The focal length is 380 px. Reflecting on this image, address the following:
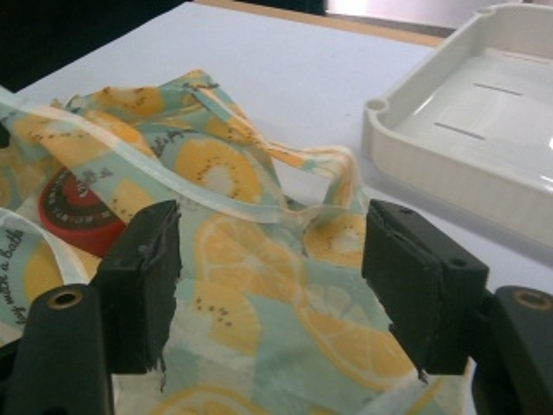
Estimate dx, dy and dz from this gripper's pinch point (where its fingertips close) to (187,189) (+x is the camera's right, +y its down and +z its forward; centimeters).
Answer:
(-3.9, -1.5, 5.8)

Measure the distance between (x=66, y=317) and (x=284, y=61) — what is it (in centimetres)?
37.2

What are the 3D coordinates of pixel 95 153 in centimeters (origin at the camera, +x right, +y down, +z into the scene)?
(-8.4, -2.5, 16.7)

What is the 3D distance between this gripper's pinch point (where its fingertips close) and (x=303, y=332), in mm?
50

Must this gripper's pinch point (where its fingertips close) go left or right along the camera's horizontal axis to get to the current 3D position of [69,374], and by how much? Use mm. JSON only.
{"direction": "left", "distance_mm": 26}

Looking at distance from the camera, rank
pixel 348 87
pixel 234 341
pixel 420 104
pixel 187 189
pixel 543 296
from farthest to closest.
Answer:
pixel 348 87
pixel 420 104
pixel 187 189
pixel 234 341
pixel 543 296

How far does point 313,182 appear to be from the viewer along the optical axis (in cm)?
26.6

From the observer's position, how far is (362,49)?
38.7 cm

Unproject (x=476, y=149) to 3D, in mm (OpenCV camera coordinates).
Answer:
(137, -40, 271)

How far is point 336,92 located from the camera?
1.120 ft

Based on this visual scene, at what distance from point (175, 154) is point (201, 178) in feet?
0.063

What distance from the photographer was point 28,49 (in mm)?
1013

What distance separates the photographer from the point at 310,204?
0.252 metres

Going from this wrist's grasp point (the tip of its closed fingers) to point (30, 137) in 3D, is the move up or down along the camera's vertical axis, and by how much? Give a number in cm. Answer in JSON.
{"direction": "up", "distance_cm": 4.2}

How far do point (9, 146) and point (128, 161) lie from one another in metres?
0.084

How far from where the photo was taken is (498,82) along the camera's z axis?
0.320 meters

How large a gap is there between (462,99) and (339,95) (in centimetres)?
9.6

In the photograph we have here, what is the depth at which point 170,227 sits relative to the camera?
3.49 inches

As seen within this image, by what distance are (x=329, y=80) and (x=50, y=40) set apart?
1.059 meters

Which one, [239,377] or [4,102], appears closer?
[239,377]

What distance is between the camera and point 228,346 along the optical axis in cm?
13.3

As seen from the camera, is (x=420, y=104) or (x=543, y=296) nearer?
(x=543, y=296)

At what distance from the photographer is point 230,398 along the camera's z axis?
0.138 meters

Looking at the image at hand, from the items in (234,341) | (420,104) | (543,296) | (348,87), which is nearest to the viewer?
(543,296)

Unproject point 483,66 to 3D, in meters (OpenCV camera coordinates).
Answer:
(0.176, -0.121, 0.337)

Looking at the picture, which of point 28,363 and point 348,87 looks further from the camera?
point 348,87
